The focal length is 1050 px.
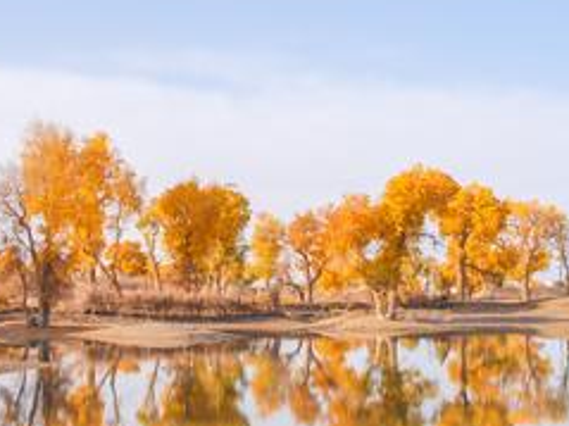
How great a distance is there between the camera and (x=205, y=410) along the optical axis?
27.3m

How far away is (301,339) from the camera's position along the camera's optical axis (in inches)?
2514

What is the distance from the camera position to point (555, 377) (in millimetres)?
35992

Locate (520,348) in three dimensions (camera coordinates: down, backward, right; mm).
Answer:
(6624, -50918, 11500)

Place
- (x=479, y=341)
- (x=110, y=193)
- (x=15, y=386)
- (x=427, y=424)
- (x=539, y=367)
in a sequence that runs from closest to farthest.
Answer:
1. (x=427, y=424)
2. (x=15, y=386)
3. (x=539, y=367)
4. (x=479, y=341)
5. (x=110, y=193)

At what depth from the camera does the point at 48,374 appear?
121ft

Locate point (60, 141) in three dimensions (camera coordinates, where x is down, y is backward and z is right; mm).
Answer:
(-4258, -62918, -13345)

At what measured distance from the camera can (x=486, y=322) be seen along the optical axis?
7644cm

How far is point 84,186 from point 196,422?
46340 millimetres

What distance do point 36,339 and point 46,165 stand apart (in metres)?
10.3

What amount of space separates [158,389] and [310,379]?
611 centimetres

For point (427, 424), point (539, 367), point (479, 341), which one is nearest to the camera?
point (427, 424)

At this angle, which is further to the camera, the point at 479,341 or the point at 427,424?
the point at 479,341

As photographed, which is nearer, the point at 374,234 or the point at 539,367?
the point at 539,367

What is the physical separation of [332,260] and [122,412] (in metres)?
53.5

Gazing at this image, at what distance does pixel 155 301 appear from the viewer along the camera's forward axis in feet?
235

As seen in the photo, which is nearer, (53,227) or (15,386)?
(15,386)

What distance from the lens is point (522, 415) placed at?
84.7ft

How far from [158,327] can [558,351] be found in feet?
79.8

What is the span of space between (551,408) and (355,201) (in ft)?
166

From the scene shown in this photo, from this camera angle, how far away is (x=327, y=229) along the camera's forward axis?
77451 millimetres

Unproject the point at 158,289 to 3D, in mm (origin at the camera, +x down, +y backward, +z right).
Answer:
(5541, -76447, -9154)

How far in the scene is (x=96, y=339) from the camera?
59.2m
